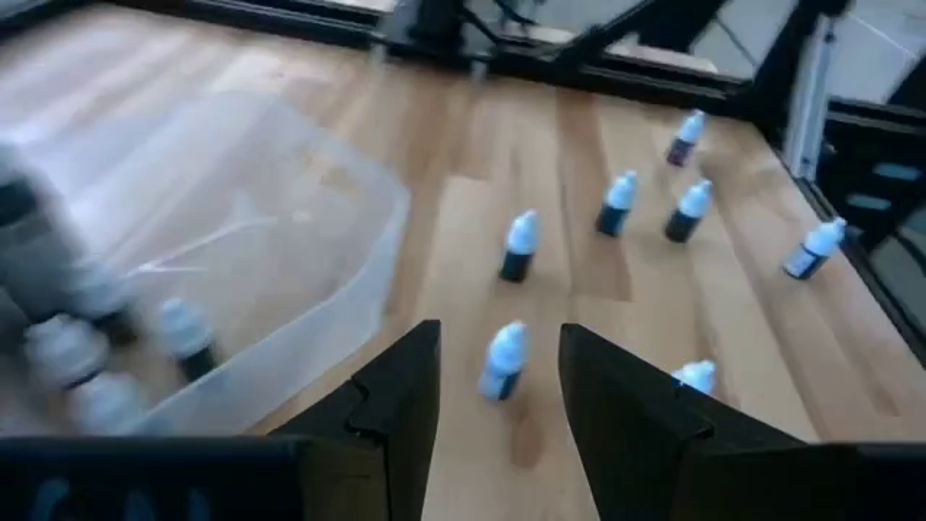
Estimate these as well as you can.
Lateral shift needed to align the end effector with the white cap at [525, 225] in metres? Right: 0.025 metres.
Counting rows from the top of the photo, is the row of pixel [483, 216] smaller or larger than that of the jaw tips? Smaller.
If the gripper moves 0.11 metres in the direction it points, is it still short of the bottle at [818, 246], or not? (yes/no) Yes.
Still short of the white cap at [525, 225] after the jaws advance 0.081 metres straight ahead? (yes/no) Yes.
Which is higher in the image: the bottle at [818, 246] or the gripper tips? The bottle at [818, 246].
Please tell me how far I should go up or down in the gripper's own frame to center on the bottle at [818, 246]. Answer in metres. Down: 0.043 metres.
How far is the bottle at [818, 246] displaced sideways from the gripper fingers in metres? Right: 0.234 metres.
